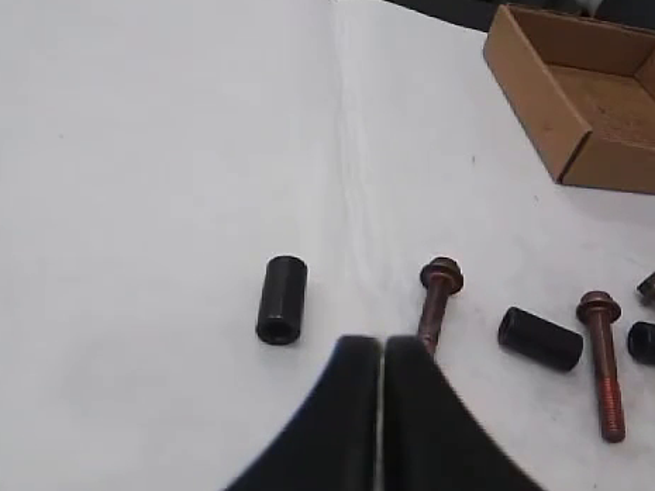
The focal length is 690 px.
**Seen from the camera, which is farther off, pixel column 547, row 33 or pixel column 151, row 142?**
pixel column 547, row 33

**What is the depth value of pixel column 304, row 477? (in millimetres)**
~76 millimeters

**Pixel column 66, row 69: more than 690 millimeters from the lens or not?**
no

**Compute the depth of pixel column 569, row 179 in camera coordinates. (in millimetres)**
~405 millimeters

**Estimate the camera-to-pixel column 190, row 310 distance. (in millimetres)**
~277 millimeters

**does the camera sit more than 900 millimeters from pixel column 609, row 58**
no

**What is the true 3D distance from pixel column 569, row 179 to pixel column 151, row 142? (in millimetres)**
~238 millimeters

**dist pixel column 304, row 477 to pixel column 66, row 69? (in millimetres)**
~331 millimeters

